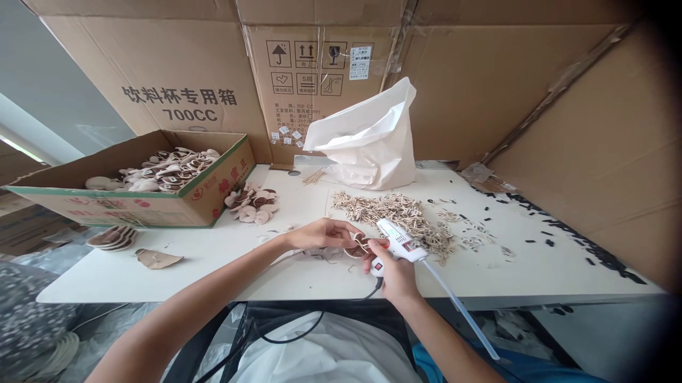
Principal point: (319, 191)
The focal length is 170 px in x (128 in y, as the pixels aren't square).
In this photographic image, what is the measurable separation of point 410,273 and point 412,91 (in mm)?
460

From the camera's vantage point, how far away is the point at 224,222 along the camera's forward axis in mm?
454

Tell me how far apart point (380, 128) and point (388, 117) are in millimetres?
40

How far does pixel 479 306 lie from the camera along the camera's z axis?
0.831 m

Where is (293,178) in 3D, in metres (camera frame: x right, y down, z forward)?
(-0.100, -0.065, 0.642)

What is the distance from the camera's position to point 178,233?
1.393 ft

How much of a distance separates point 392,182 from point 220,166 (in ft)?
1.712

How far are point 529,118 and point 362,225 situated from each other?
0.701 meters

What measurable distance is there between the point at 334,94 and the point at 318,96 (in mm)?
48

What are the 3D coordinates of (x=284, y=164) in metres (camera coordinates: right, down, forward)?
(-0.151, -0.155, 0.710)

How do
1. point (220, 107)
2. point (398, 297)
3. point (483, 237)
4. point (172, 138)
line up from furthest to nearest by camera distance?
point (172, 138) > point (220, 107) > point (483, 237) > point (398, 297)

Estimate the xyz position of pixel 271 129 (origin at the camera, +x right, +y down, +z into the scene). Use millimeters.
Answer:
(-176, -297, 611)

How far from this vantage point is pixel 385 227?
348 mm

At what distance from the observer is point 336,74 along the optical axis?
46.3 centimetres

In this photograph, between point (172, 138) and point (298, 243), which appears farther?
point (172, 138)

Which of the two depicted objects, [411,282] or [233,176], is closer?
[411,282]

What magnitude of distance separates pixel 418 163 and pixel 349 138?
19.95 inches

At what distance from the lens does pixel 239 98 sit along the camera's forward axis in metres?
0.524

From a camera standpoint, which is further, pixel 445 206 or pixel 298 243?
pixel 445 206

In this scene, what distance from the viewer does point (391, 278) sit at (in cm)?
28.5

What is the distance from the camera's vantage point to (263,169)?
685 millimetres

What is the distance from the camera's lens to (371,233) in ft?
1.474

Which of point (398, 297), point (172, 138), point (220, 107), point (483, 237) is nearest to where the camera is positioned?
point (398, 297)
